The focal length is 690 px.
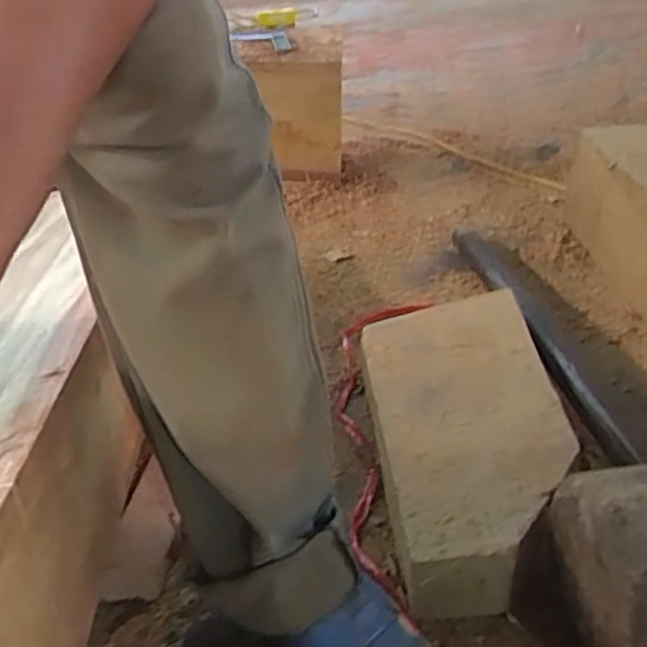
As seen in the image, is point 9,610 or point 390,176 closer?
point 9,610

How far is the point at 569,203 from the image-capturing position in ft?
3.746

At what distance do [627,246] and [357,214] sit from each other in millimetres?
501

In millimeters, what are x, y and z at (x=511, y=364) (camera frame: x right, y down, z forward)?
(201, 44, 738)

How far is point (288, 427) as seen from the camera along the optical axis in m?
0.458

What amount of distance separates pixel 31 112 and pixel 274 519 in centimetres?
30.5

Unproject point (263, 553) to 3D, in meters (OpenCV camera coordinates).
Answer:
(-0.044, 0.169, 0.507)

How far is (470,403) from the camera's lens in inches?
26.48

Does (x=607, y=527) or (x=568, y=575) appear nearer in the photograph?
(x=607, y=527)

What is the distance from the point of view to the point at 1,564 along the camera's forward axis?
14.44 inches

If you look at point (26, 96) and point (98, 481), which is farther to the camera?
point (98, 481)

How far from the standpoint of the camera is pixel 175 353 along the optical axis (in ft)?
1.484

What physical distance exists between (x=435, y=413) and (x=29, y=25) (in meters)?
0.492

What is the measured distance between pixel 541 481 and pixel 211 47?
0.437m

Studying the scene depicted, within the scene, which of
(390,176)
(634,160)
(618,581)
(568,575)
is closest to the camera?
(618,581)

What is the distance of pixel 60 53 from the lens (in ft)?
0.939

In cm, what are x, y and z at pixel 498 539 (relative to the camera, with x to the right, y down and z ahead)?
(14.0, 17.2, 55.0)

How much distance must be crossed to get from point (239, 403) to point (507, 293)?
0.486 m

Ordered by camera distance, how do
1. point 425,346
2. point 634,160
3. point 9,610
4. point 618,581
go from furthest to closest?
1. point 634,160
2. point 425,346
3. point 618,581
4. point 9,610

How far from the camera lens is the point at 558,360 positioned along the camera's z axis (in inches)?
29.27

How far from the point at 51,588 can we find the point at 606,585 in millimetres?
367

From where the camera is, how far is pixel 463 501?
58.2cm

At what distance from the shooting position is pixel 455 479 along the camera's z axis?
60.2 centimetres
